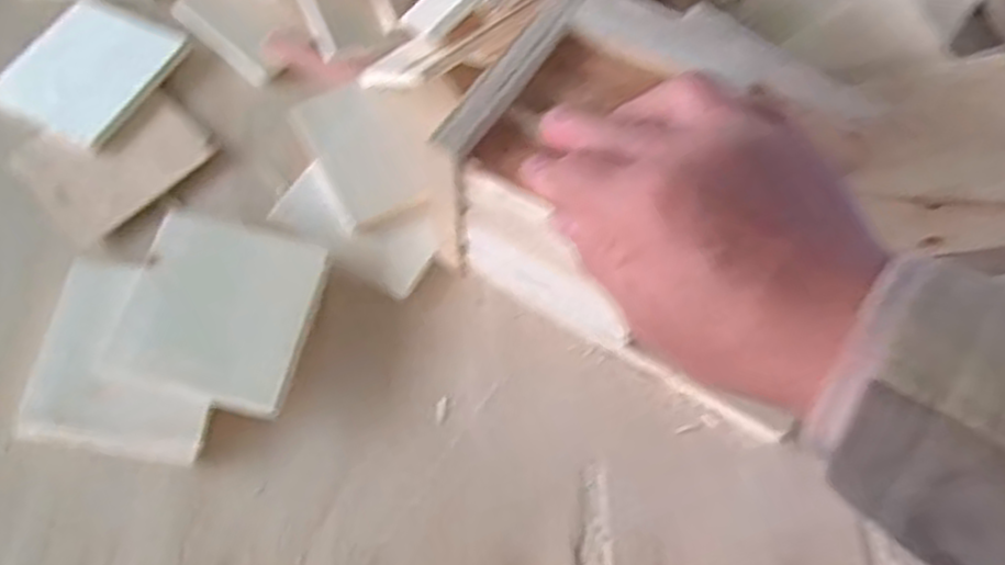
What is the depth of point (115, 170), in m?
0.510
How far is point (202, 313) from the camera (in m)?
0.437
